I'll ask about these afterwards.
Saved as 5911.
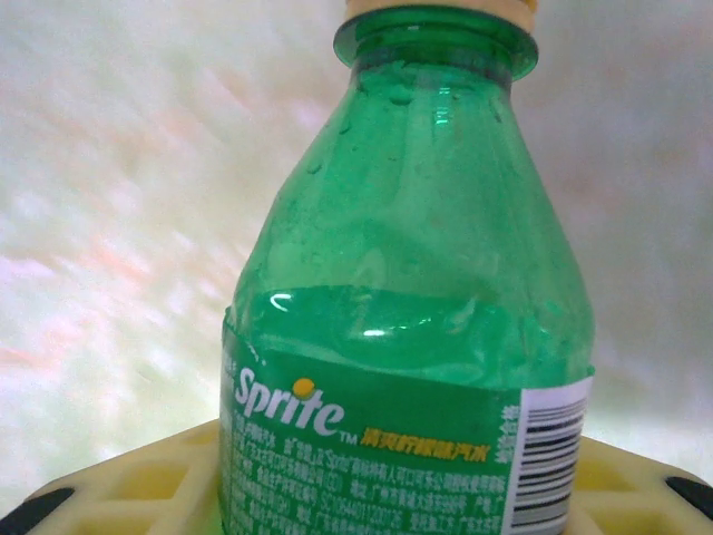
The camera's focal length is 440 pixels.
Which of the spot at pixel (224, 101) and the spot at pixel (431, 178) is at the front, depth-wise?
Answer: spot at pixel (431, 178)
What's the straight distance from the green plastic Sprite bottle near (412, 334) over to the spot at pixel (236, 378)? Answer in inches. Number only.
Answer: 1.0
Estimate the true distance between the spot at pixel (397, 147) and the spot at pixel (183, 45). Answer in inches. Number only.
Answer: 6.5
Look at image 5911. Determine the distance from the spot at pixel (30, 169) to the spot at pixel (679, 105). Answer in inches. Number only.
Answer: 10.6
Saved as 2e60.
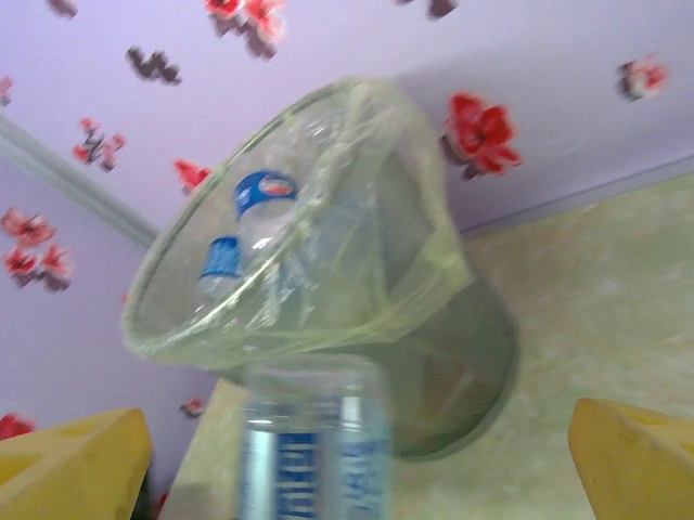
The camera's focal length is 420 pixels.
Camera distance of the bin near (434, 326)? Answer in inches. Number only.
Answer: 11.9
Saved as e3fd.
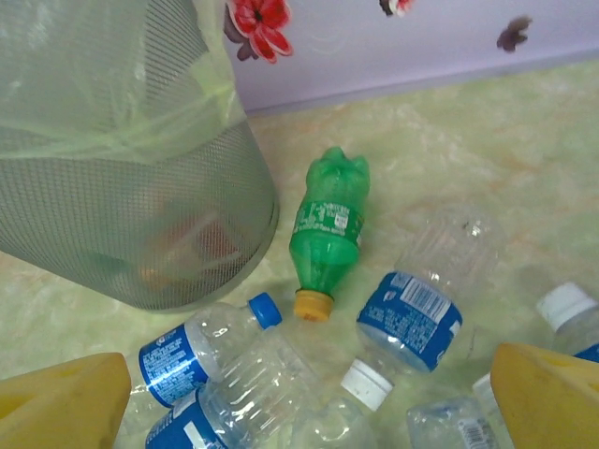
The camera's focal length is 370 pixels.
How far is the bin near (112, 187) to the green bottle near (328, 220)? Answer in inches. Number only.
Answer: 6.3
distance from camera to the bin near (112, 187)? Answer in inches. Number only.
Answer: 8.4
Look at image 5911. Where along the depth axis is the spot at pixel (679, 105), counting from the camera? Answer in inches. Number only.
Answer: 5.3
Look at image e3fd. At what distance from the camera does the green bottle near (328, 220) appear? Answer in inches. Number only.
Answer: 11.9
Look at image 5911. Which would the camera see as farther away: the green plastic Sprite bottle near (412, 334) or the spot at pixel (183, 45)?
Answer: spot at pixel (183, 45)
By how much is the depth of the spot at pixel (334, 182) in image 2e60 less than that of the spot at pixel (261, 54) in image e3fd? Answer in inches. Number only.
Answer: 9.5
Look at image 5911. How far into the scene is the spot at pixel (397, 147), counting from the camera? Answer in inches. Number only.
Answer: 2.6
